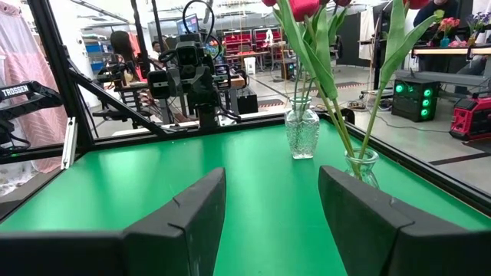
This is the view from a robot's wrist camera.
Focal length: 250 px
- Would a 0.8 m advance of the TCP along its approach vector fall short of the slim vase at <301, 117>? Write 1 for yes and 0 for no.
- 0
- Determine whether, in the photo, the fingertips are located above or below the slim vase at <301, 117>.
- below
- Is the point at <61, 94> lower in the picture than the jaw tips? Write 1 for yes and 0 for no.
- 0
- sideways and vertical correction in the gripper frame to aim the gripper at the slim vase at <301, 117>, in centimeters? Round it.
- right: 11 cm, then down: 9 cm
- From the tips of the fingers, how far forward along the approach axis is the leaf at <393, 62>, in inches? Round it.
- 8 in
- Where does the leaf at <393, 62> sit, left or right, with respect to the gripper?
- right
